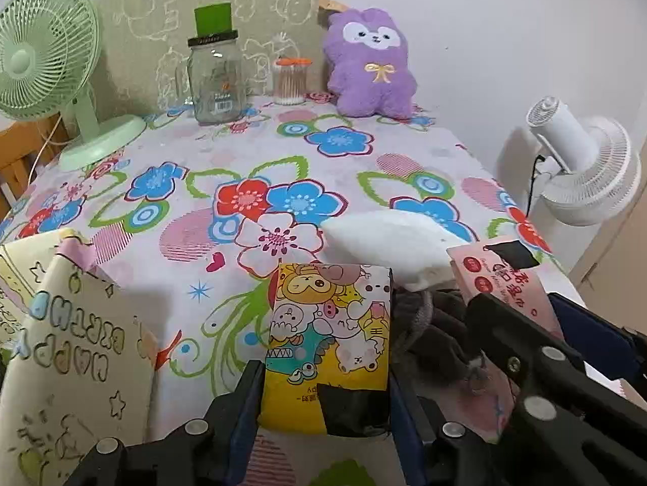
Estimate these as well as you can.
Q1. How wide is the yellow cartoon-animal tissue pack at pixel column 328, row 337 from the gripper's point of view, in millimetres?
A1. 46

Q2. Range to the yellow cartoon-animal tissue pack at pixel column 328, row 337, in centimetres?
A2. 12

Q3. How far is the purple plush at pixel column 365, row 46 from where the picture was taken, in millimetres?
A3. 352

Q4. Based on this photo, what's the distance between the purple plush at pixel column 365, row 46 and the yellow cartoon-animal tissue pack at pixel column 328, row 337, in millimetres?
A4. 449

